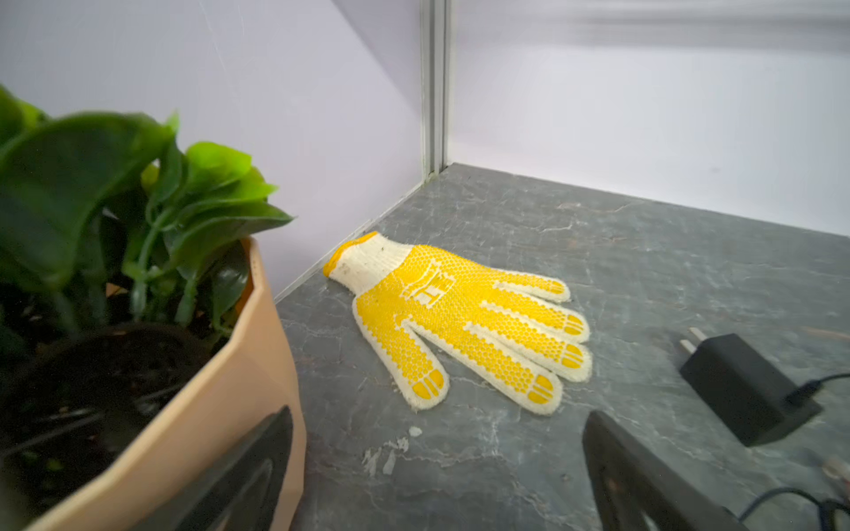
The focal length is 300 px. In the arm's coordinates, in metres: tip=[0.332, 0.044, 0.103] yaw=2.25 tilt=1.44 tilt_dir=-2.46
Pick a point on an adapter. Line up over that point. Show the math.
Adapter: at (745, 386)
Spot straight below the gripper: below the image
Error right in the image: about 0.183 m
Error up in the image: about 0.053 m
Image right, in the arm's axes = (cos(yaw), sin(yaw)) = (cos(2.25), sin(2.25)) = (-0.628, 0.778)
Image up, in the arm's axes = (-sin(yaw), cos(yaw)) = (-0.778, -0.628)
Move = error right * image right + error up * image up = 0.183 * (-0.628, 0.778) + 0.053 * (-0.778, -0.628) = (-0.156, 0.109) m
New position = tip + move = (0.332, 0.044) + (-0.156, 0.109) = (0.176, 0.153) m
Length of the move = sqrt((-0.156)^2 + 0.109^2) = 0.190 m
Lined up before the move (within 0.02 m)? 0.190 >= 0.02, so no
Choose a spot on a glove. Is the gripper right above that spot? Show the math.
Glove: at (460, 322)
Spot straight below the gripper: below the image
Error right in the image: about 0.028 m
Error up in the image: about 0.124 m
Image right, in the arm's axes = (cos(yaw), sin(yaw)) = (cos(2.25), sin(2.25)) = (-0.628, 0.778)
Image up, in the arm's axes = (-sin(yaw), cos(yaw)) = (-0.778, -0.628)
Move = error right * image right + error up * image up = 0.028 * (-0.628, 0.778) + 0.124 * (-0.778, -0.628) = (-0.114, -0.056) m
New position = tip + move = (0.332, 0.044) + (-0.114, -0.056) = (0.218, -0.012) m
Length of the move = sqrt((-0.114)^2 + (-0.056)^2) = 0.127 m
Lined up (within 0.02 m)? 0.127 >= 0.02, so no
